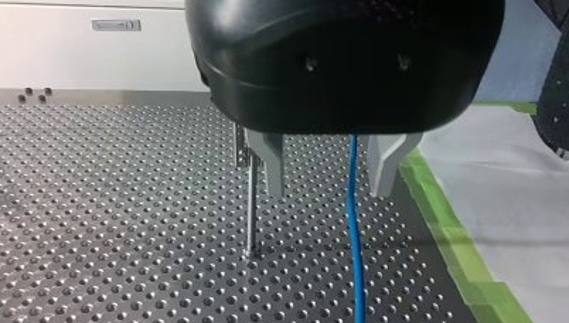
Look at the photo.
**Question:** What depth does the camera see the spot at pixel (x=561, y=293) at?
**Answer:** Roughly 41 centimetres.

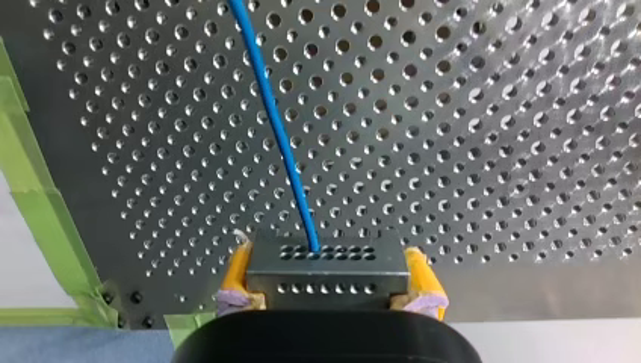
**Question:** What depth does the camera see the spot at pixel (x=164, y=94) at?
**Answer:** Roughly 31 centimetres.

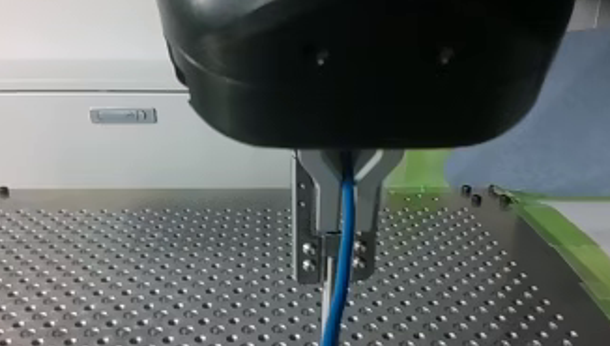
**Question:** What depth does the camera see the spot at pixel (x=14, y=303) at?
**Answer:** Roughly 39 centimetres.

